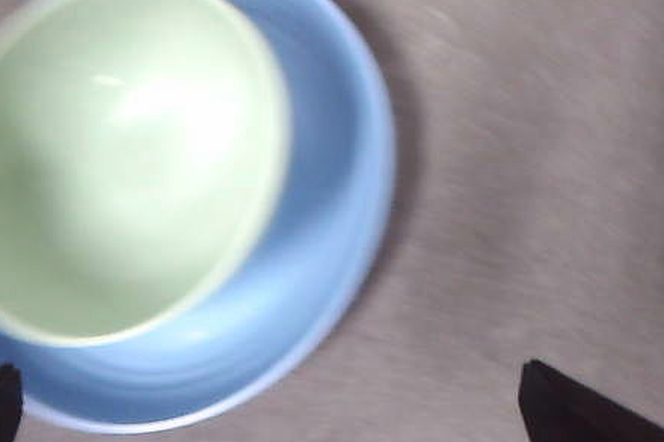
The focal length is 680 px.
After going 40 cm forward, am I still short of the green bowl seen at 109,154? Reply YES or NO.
NO.

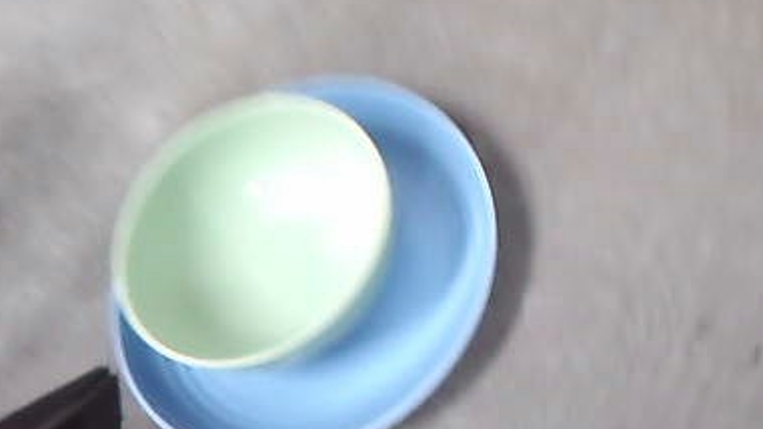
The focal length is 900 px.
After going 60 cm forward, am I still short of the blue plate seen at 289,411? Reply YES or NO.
NO.

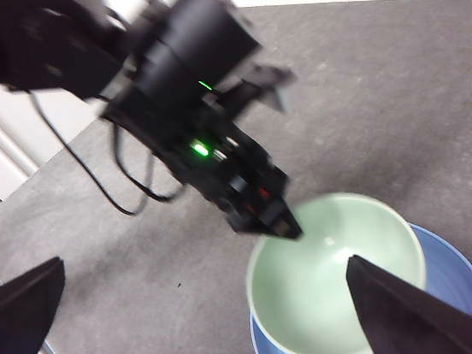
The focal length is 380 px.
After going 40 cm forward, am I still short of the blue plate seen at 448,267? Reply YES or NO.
NO.

